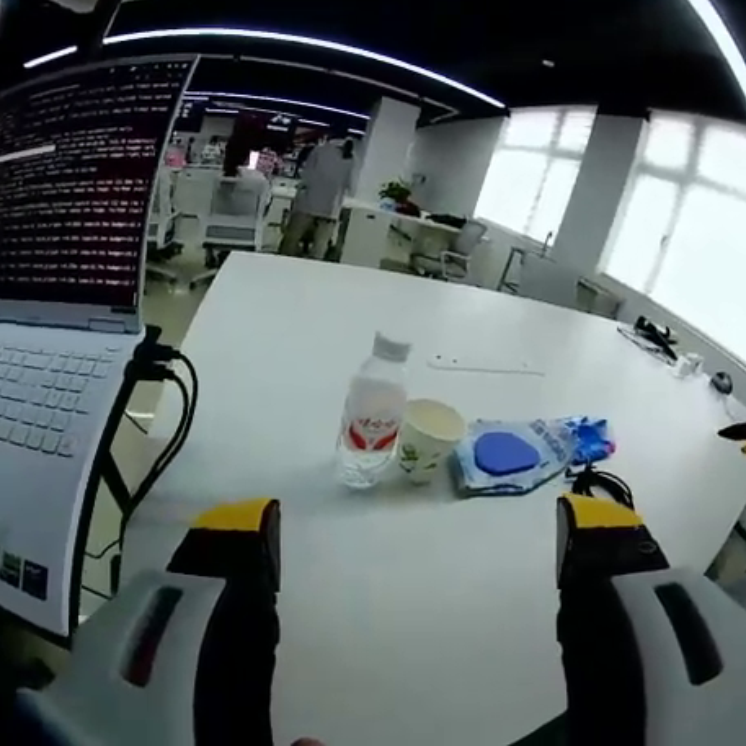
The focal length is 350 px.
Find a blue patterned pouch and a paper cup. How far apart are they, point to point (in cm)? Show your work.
Blue patterned pouch: pixel (585, 439), depth ≈ 54.7 cm
Paper cup: pixel (430, 439), depth ≈ 34.4 cm
Offset in the image plane ≈ 29.0 cm
Depth offset = 54.7 - 34.4 = 20.3 cm
Total distance = √(offset in the image plane² + depth offset²) = √(29.0² + 20.3²) = 35.4 cm
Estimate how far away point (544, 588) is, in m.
0.283
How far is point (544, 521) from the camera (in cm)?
37.2
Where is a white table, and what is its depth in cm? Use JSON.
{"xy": [425, 583], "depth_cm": 26.9}
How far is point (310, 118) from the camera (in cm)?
486.0
